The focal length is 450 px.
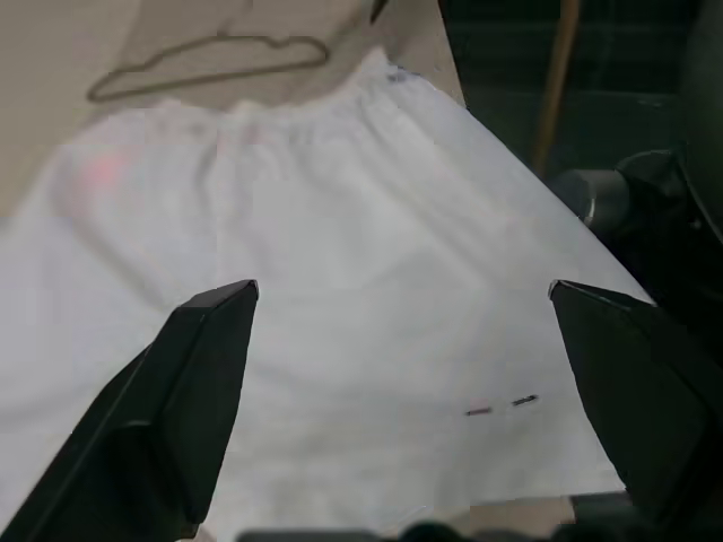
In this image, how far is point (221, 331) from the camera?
3.29 inches

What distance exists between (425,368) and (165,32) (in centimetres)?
54.3

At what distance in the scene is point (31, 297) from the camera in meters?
0.320

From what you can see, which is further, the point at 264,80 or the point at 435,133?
the point at 264,80

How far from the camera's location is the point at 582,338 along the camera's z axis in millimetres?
93

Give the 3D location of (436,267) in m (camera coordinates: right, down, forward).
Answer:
(0.049, -0.003, 0.281)

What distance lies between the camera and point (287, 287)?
292 mm

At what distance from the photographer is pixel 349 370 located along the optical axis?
253 millimetres

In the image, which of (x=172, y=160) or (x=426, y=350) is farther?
(x=172, y=160)

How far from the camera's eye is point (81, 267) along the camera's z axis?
12.65 inches

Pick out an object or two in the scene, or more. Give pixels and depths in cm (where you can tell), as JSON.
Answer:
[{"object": "hanger", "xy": [205, 62]}, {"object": "shorts", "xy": [339, 282], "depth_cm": 28.8}]

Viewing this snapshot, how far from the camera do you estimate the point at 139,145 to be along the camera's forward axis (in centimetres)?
38.2

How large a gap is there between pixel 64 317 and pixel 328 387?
19.6 cm

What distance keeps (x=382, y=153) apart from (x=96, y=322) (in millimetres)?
234

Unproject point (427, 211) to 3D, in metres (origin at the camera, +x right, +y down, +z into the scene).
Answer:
(0.046, -0.042, 0.304)

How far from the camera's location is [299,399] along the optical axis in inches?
9.73

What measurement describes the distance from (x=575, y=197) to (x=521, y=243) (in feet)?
0.635

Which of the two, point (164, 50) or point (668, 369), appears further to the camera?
point (164, 50)
